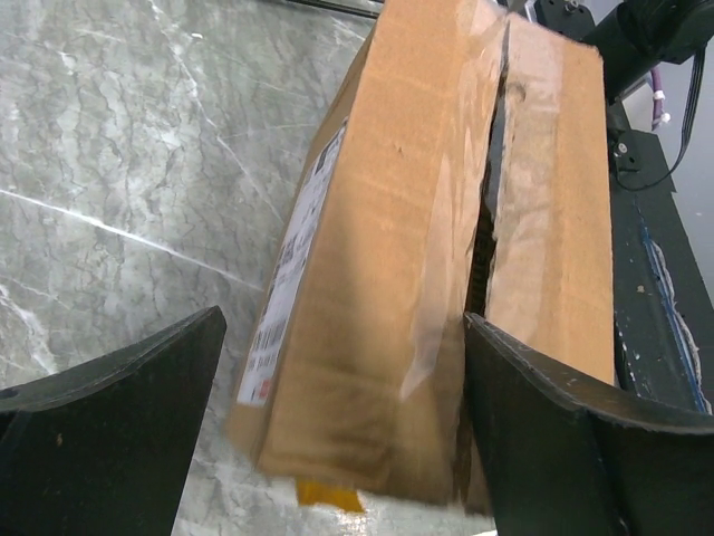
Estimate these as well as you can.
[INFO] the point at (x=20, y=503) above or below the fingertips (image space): below
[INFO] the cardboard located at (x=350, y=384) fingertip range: 3.3 cm
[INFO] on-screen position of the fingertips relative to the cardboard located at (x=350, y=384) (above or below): above
